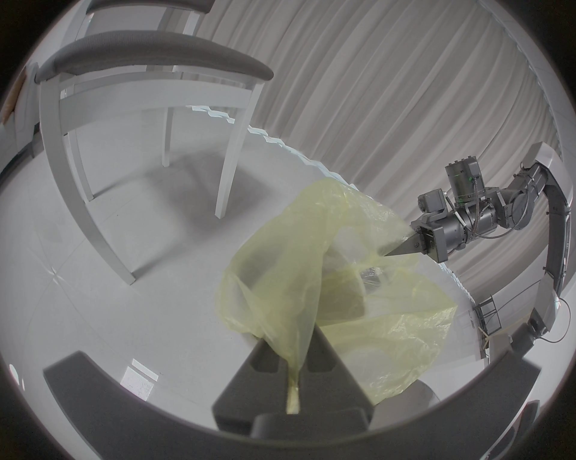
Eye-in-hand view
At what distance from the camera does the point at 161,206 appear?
Roughly 42.8 cm from the viewpoint.
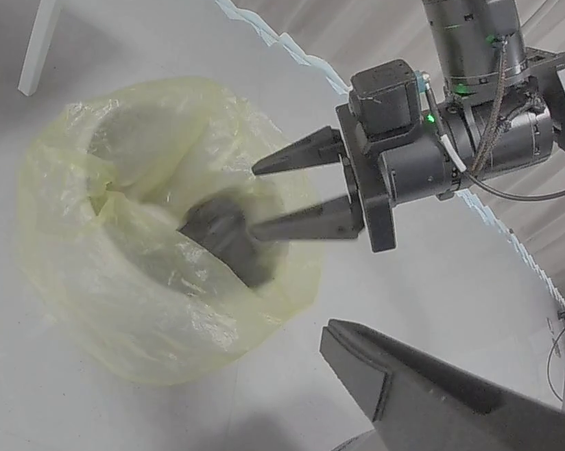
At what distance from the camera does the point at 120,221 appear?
Roughly 23.7 cm from the viewpoint.
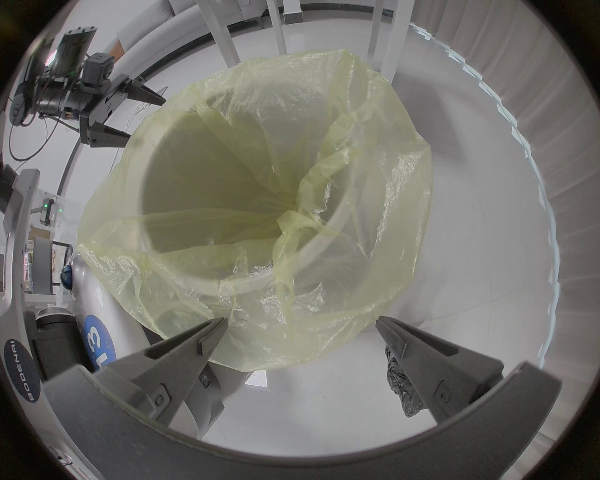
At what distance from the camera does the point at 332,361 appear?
Roughly 29.4 cm from the viewpoint.
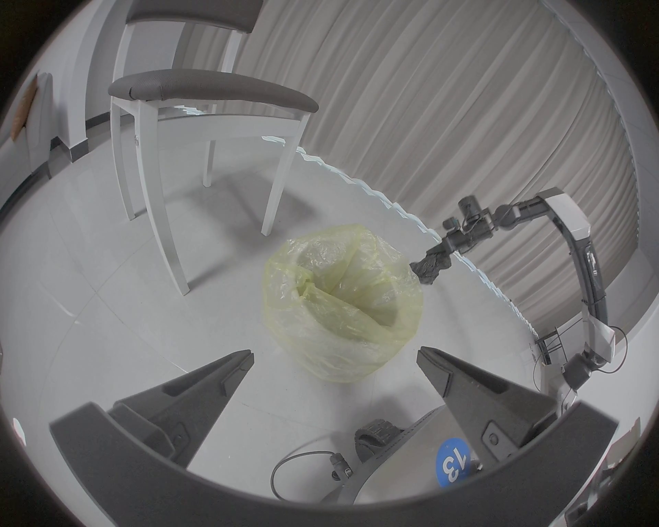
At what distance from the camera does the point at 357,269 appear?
Roughly 39.5 cm from the viewpoint.
